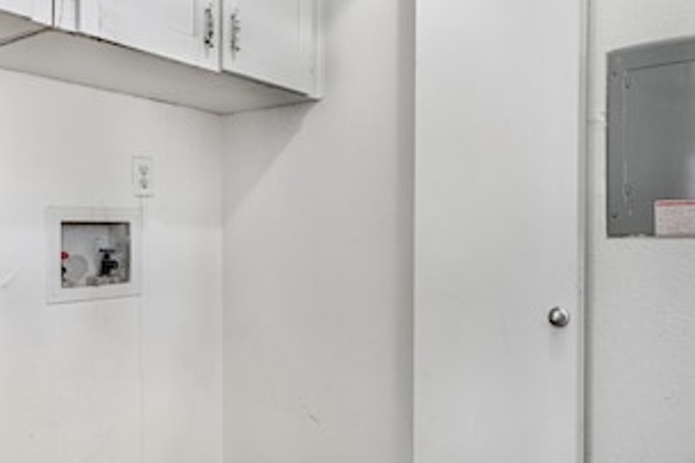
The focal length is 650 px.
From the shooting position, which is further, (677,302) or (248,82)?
(248,82)

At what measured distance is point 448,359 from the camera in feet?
5.54

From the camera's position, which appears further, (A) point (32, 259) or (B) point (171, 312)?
(B) point (171, 312)

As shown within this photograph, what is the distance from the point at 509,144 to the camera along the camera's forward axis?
159cm

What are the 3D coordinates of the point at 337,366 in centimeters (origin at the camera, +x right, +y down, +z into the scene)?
(-4, 44, 211)

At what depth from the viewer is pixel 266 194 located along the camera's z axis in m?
2.25

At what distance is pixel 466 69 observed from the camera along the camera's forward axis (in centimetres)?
164

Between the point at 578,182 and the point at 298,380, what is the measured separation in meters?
1.15

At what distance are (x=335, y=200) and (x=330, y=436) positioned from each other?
30.4 inches

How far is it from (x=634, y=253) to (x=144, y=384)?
151 cm

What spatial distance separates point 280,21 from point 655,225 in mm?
1182

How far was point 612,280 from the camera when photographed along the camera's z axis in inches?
62.4

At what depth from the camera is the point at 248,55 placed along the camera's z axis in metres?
1.84

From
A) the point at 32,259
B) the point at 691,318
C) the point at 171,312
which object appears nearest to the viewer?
the point at 691,318

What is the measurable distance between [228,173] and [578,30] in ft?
4.29

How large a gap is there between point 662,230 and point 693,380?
346 mm

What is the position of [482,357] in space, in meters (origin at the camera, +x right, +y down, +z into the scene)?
(0.34, 0.31, 1.63)

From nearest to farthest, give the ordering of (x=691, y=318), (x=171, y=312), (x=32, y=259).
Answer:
(x=691, y=318) → (x=32, y=259) → (x=171, y=312)

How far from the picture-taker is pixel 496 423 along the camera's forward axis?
5.30ft

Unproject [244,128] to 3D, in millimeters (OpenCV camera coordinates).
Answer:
(-370, -369, 2306)

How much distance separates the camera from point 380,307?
2.02m

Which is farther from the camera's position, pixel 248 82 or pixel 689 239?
pixel 248 82

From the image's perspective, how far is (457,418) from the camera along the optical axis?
1673 mm
